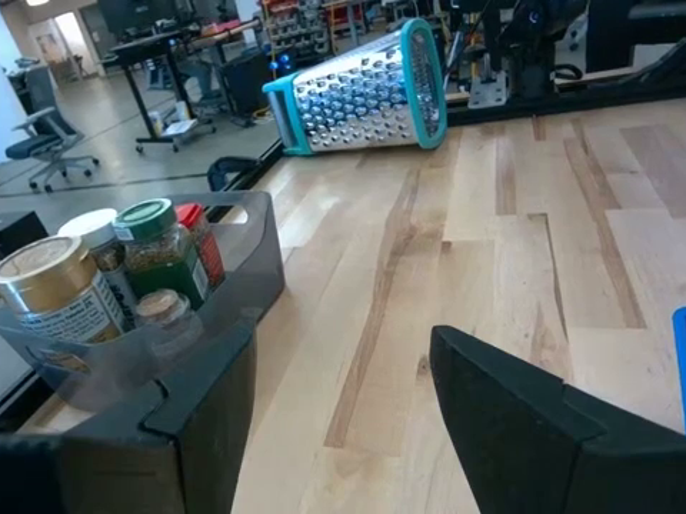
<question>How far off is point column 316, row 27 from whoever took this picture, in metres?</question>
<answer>Approximately 5.47 meters.</answer>
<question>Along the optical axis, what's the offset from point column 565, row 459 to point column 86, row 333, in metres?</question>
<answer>Roughly 0.23 meters farther from the camera.</answer>
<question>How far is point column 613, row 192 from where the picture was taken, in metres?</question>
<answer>Maybe 0.44 meters.</answer>
